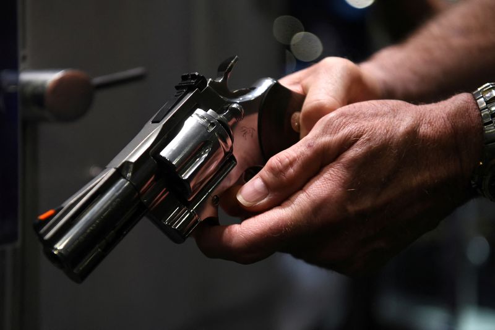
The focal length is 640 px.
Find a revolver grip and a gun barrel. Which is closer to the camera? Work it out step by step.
Revolver grip: at (278, 120), depth: about 41.6 cm
Gun barrel: at (92, 226), depth: about 32.7 cm
Compare the depths: 32.7 < 41.6
Answer: gun barrel
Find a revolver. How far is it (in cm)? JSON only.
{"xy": [172, 167], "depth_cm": 34.5}
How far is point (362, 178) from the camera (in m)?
0.375
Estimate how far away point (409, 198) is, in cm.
38.8
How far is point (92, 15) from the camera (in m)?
0.530
